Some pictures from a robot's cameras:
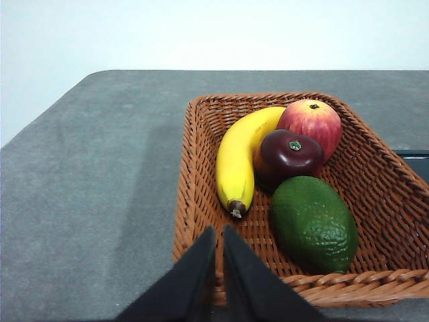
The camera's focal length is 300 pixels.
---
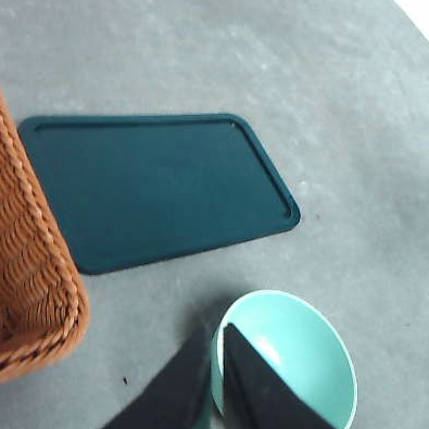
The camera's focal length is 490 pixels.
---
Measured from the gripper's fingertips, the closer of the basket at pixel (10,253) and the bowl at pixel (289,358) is the basket.
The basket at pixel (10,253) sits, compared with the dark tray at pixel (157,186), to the left in the photo.
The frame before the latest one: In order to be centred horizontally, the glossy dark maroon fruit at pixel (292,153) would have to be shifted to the left.
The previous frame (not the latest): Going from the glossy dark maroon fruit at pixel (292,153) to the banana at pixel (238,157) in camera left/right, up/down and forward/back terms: 4.6 cm left, 0.3 cm down and 2.5 cm forward.
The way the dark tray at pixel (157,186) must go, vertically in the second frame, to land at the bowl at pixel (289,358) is down.
